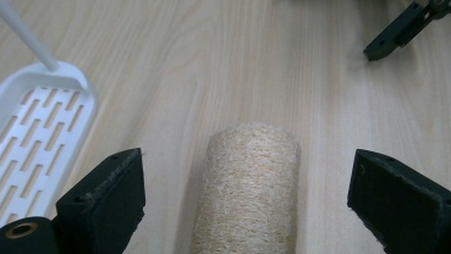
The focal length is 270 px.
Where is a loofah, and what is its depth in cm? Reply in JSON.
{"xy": [242, 248], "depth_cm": 10.2}
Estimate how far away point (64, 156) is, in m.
0.167
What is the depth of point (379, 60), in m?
0.205
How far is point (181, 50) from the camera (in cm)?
21.3
